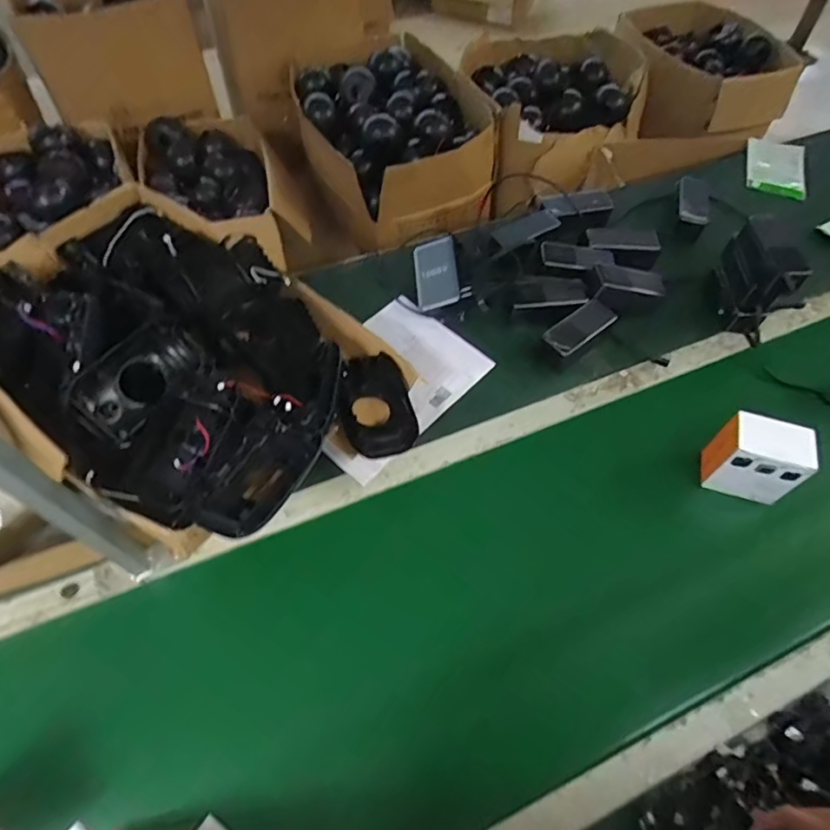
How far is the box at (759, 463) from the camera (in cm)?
77.2
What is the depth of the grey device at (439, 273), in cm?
92.8
